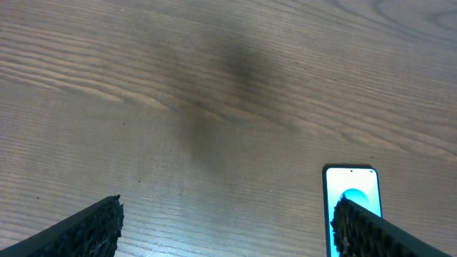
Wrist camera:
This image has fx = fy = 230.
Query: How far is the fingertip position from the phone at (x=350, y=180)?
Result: 0.265 meters
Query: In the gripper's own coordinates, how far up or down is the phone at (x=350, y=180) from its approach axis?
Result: down 0.123 meters
